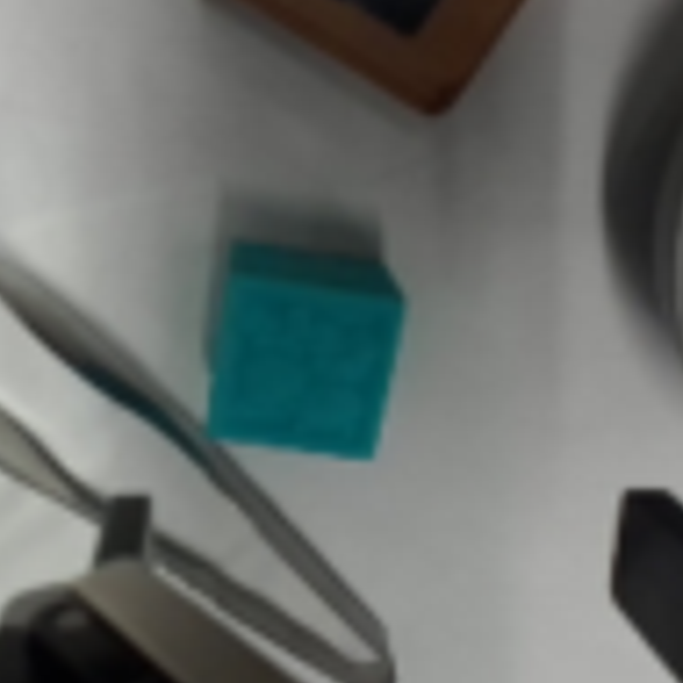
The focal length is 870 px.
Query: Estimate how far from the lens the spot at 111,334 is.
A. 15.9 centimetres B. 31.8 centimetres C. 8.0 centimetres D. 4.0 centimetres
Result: B
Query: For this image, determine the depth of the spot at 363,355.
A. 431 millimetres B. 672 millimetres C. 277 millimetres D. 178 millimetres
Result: C
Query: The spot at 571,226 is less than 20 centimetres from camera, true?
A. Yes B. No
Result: B
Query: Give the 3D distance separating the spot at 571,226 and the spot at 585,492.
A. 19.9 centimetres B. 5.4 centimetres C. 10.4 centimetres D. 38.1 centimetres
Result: C
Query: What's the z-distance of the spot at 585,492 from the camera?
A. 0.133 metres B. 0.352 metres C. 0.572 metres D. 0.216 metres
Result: B
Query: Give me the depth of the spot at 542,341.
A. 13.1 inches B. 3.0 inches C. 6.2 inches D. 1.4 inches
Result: A
